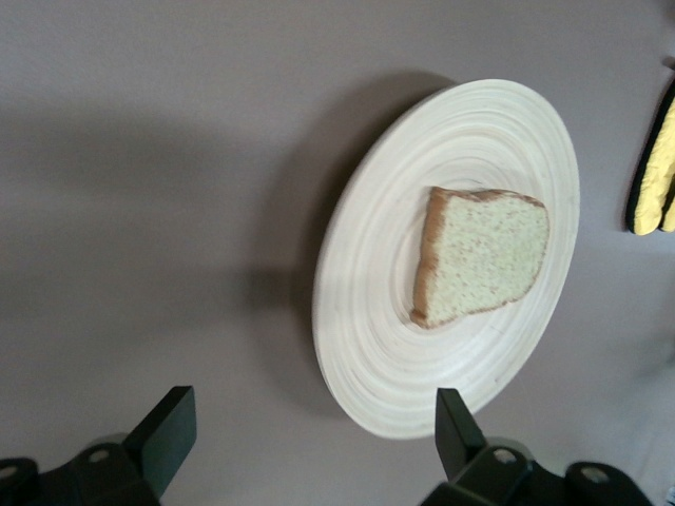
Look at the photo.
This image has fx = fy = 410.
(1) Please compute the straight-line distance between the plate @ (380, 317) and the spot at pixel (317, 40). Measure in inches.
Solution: Around 8.1 in.
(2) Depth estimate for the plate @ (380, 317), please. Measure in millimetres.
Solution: 332 mm or so.
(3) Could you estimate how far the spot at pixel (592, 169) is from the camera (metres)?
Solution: The spot at pixel (592, 169) sits about 0.493 m away.
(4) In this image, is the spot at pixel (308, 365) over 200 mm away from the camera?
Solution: yes
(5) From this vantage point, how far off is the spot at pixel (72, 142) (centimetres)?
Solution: About 19.7 cm from the camera.
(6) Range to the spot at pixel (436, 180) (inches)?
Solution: The depth is 12.7 in.
